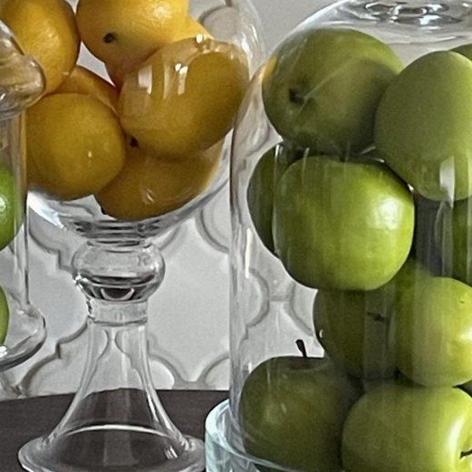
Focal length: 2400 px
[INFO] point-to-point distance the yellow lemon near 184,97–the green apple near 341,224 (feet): 0.5
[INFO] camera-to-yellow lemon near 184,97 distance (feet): 4.3
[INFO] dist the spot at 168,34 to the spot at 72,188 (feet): 0.3
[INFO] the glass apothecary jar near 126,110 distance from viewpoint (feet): 4.3
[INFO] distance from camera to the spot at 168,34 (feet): 4.3
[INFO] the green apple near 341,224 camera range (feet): 4.0
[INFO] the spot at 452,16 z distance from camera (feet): 4.2
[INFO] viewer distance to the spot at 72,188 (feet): 4.4
